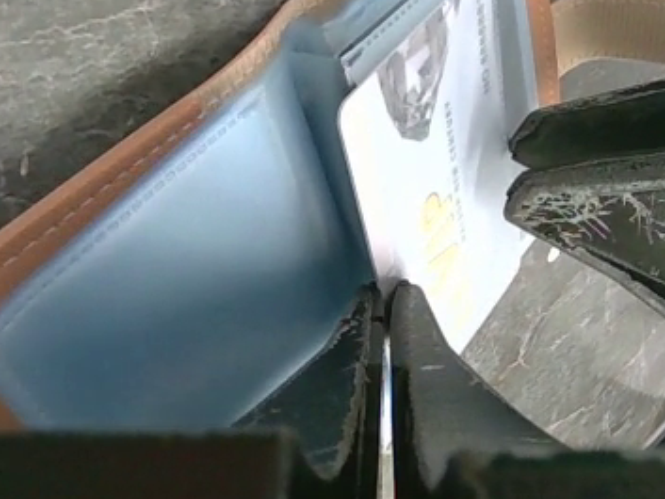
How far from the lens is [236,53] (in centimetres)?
12.2

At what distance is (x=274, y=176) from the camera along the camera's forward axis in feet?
0.387

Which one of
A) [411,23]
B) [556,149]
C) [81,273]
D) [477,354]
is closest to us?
[81,273]

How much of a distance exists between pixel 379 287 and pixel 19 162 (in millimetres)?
67

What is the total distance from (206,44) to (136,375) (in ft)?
0.170

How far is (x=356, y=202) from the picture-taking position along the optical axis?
0.423 ft

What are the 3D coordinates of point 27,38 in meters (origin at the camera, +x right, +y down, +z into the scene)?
(-0.040, -0.028, 0.098)

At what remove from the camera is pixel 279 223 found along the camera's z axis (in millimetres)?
122

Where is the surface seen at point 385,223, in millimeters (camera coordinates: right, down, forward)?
(10, -5, 136)

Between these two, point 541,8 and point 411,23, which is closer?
point 411,23

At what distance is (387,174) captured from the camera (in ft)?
0.433

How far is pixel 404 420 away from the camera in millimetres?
84

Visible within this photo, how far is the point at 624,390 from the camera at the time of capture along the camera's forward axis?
1.088 feet

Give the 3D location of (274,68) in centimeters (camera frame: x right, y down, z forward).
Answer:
(-0.9, -2.9, 11.7)

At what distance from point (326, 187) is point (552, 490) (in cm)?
10.0

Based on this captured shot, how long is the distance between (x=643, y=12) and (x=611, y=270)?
7.1cm

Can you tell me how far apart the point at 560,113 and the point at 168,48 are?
0.090 metres

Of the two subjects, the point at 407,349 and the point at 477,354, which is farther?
the point at 477,354

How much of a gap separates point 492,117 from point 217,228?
75 millimetres

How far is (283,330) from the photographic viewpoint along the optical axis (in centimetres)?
13.0

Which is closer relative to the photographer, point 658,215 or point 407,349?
point 407,349

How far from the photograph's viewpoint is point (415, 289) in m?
0.143

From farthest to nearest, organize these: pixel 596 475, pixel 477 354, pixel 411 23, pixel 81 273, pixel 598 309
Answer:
pixel 598 309 > pixel 477 354 > pixel 411 23 > pixel 81 273 > pixel 596 475
